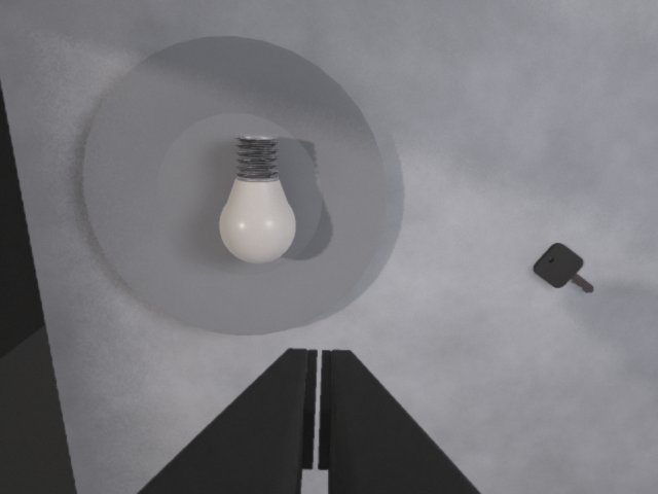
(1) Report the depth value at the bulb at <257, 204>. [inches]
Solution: About 9.2 inches.
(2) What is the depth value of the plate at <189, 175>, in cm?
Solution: Estimated at 26.9 centimeters.
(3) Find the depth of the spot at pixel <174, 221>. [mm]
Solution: 279 millimeters.
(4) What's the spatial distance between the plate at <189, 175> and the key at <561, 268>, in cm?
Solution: Looks like 26.8 centimeters.
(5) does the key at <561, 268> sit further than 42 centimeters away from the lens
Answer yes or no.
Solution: no
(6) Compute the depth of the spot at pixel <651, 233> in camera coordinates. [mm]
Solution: I'd estimate 288 millimeters.
